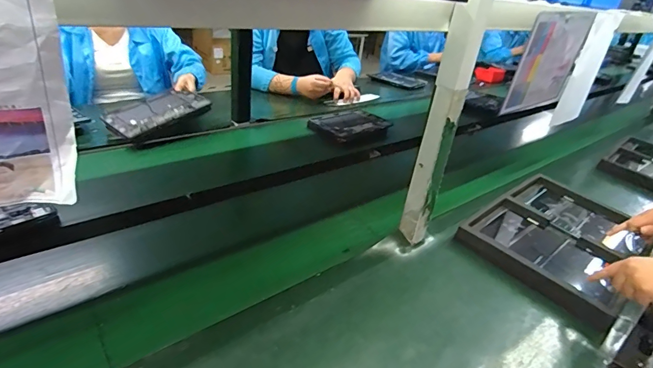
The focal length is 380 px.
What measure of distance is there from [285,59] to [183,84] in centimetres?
60.2

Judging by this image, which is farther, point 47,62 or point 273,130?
point 273,130

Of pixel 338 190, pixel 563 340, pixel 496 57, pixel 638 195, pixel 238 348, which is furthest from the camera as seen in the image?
pixel 496 57

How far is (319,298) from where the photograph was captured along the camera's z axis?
0.62 m

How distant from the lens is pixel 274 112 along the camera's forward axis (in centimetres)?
134.0

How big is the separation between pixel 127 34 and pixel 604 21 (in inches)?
49.93

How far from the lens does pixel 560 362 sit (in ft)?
1.89

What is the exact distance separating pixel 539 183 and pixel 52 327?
1068 mm

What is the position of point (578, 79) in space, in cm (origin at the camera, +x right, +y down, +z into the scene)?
(66.0, -27.2, 99.3)

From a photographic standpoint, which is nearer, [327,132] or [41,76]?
[41,76]

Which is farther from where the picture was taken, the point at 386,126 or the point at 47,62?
the point at 386,126

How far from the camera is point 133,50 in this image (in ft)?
3.84

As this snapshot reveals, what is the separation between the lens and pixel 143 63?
1205mm

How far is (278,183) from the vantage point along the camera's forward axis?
914 millimetres

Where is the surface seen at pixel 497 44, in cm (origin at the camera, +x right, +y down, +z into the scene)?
(107.3, -87.4, 238.1)

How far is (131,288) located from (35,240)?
6.93 inches

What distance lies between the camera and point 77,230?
25.62 inches

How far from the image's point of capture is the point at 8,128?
0.947 feet

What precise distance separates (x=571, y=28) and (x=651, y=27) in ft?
2.23

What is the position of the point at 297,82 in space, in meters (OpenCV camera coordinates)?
(-0.105, -0.363, 1.375)

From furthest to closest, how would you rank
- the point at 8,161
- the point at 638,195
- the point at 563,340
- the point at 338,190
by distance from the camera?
1. the point at 638,195
2. the point at 338,190
3. the point at 563,340
4. the point at 8,161

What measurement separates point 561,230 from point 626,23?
0.80 metres

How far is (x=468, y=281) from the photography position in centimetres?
70.9
